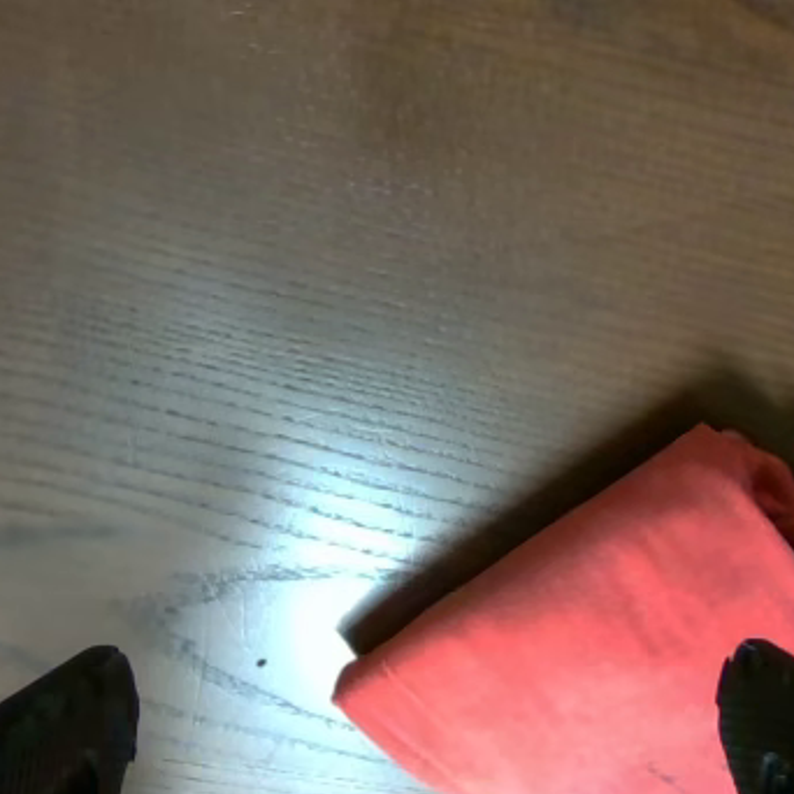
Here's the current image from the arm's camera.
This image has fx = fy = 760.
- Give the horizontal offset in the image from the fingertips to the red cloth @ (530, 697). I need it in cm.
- 3.4 cm to the right
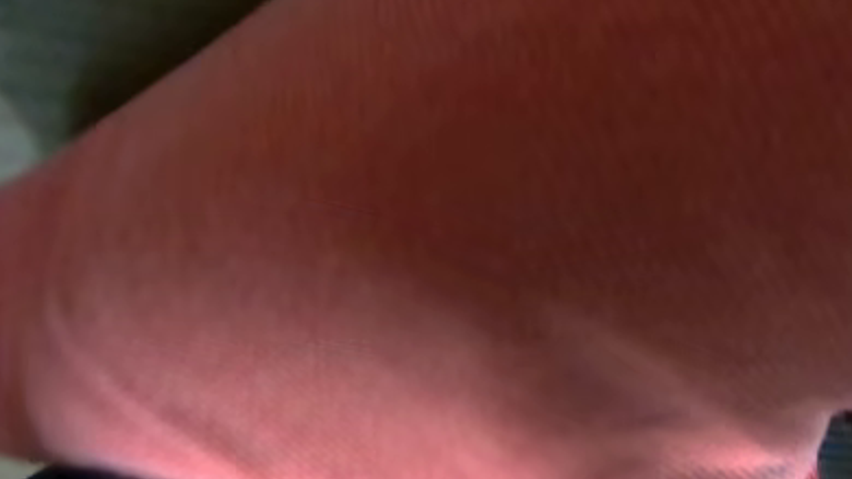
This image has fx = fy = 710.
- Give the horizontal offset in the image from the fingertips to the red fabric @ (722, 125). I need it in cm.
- 1.8 cm to the right
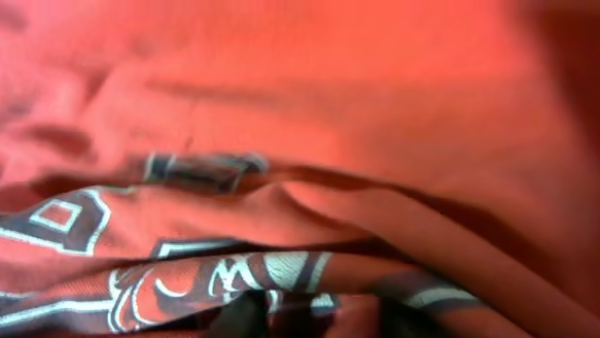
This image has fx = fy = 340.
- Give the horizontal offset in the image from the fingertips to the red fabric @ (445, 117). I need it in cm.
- 3.7 cm to the right
